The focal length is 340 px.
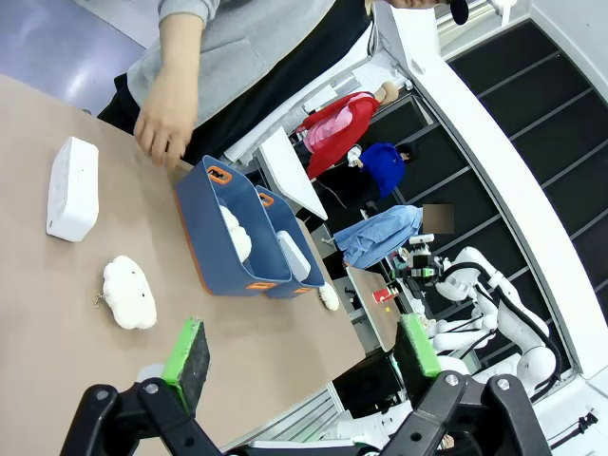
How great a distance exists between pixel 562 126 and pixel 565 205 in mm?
949

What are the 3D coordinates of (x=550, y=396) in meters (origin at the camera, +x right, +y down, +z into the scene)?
(2.475, 1.639, 2.540)

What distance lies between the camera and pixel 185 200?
0.65 meters

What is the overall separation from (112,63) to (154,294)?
8.742 ft

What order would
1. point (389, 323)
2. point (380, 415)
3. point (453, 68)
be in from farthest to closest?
point (453, 68) → point (389, 323) → point (380, 415)

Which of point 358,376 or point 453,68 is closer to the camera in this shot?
point 358,376

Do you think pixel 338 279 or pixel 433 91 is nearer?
pixel 338 279

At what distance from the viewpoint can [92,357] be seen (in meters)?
0.34

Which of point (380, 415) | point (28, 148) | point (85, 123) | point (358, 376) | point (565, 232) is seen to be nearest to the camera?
point (28, 148)

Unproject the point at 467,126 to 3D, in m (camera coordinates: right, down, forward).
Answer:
(1.928, -1.249, 3.608)

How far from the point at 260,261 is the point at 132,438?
687 millimetres

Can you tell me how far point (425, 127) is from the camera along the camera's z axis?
3981 millimetres

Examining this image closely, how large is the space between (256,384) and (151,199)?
1.273 ft

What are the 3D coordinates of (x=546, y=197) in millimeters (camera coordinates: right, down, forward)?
(2635, -391, 3079)

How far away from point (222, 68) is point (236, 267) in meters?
0.43

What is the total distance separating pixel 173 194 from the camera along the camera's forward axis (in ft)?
2.18

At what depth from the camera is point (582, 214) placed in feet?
9.32

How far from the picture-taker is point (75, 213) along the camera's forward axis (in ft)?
1.12

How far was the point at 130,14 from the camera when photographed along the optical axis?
255.3cm

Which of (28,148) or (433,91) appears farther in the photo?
(433,91)

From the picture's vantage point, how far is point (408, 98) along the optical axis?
13.471 ft

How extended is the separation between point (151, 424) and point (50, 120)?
0.56 m

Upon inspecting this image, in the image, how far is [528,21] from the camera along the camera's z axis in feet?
10.80
